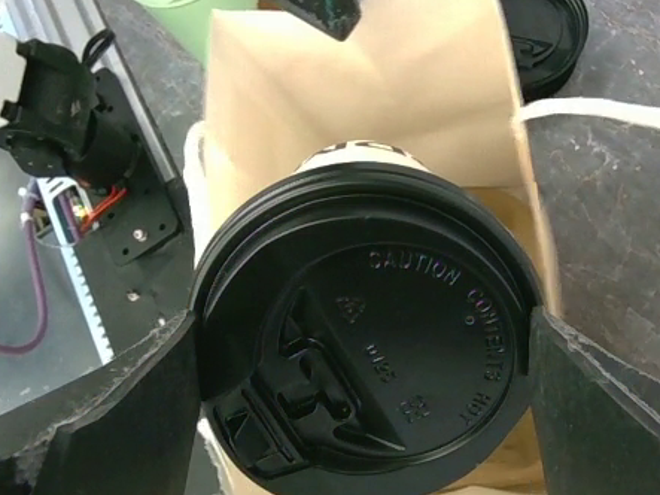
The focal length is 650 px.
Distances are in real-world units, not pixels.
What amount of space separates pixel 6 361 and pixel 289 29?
1.546 ft

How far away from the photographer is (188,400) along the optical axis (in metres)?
0.13

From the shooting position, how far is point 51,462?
77 mm

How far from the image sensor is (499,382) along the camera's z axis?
14.6 cm

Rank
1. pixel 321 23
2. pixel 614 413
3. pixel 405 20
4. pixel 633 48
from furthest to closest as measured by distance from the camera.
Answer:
1. pixel 633 48
2. pixel 405 20
3. pixel 321 23
4. pixel 614 413

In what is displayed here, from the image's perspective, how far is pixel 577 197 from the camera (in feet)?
1.52

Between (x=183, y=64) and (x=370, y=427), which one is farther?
(x=183, y=64)

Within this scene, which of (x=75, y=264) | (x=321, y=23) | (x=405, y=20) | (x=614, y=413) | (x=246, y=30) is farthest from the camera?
(x=75, y=264)

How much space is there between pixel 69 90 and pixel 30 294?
0.700 ft

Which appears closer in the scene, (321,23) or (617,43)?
(321,23)

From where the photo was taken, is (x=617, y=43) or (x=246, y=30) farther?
(x=617, y=43)

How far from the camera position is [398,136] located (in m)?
0.28

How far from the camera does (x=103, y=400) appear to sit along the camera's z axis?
0.10 metres

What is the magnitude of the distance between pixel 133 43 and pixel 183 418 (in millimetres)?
594

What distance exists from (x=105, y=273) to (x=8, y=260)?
4.57 inches

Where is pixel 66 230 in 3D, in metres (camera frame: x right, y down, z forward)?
(-0.243, -0.016, 0.613)

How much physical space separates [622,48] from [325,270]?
1.434 ft

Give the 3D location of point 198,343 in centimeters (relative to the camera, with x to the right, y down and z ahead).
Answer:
(-2.9, 2.1, 14.4)

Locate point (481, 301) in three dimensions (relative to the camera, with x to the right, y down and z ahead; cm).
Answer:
(3.4, 1.2, 14.1)

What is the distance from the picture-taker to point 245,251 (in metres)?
0.14

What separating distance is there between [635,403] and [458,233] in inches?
2.25

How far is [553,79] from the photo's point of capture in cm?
45.1

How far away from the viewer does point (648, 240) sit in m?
0.44
